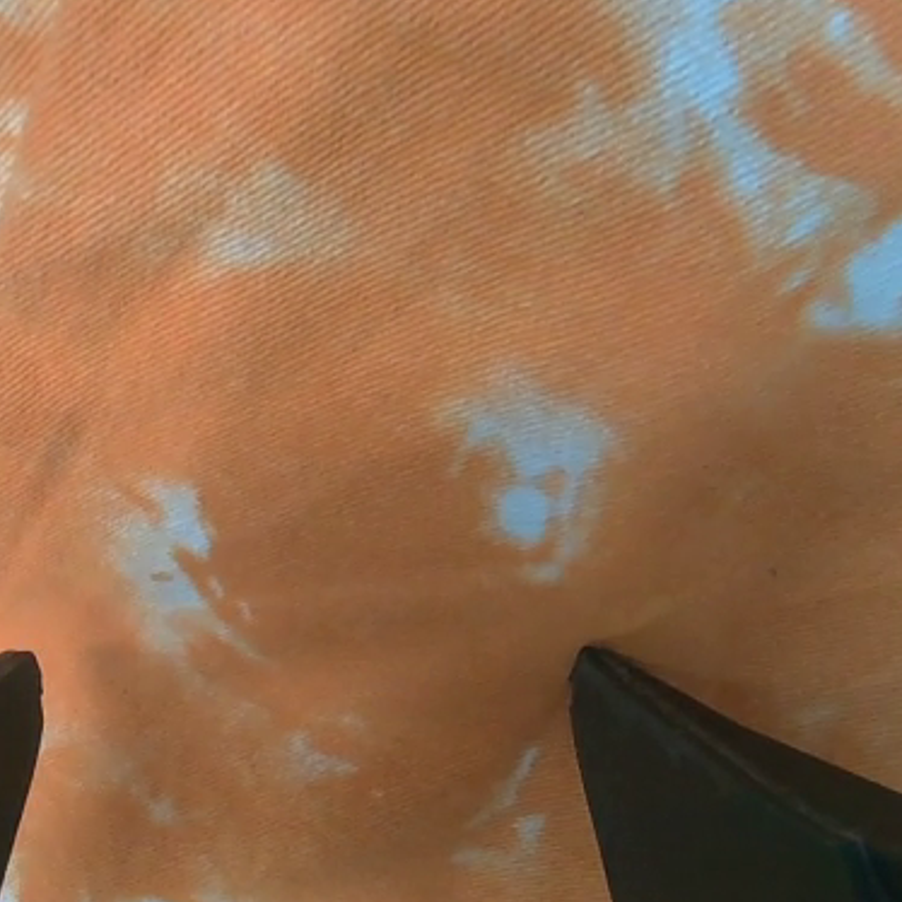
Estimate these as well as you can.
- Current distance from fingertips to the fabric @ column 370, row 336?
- 0.054 m from the fingertips.
